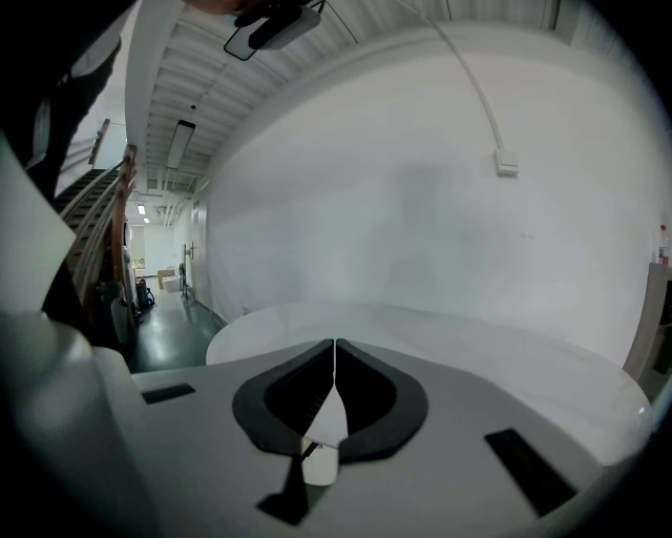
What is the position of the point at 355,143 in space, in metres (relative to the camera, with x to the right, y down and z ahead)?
(0.089, -0.568, 0.623)

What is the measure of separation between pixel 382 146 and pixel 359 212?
30.6 cm

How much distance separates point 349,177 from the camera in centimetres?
65.9

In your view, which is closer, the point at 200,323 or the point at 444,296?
the point at 444,296

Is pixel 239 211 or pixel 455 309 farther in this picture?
pixel 239 211

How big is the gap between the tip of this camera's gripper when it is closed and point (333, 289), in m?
0.648

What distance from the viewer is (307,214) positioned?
80.8 cm

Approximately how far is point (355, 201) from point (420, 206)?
270mm

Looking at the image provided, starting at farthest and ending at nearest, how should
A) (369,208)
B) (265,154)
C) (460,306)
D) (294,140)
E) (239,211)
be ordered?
(239,211)
(265,154)
(294,140)
(369,208)
(460,306)

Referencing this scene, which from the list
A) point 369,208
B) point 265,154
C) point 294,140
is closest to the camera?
point 369,208

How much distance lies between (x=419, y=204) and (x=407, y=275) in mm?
266

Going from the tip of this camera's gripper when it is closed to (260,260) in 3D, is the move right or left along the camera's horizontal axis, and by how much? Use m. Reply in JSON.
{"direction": "left", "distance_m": 0.538}

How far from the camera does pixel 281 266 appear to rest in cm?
95.0

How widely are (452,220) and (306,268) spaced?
2.278 ft

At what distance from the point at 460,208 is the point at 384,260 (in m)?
0.331

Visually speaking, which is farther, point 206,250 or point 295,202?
point 206,250

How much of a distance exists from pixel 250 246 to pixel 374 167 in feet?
3.425

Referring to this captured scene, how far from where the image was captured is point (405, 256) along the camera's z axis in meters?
0.559

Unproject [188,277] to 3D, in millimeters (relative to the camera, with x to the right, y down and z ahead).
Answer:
(-3293, 258, 2778)

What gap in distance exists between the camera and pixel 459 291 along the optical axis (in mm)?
463

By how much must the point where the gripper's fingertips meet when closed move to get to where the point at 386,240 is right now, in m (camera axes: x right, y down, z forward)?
(0.203, -0.155, 0.488)

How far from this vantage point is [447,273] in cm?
48.2

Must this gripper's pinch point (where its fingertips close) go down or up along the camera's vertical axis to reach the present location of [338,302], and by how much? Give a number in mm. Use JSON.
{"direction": "down", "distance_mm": 116}

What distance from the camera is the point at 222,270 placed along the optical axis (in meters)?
1.585

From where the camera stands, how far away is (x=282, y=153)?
0.895 m

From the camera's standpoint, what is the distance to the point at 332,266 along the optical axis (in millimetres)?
744

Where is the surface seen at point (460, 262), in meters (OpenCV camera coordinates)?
(0.420, -0.014, 0.457)
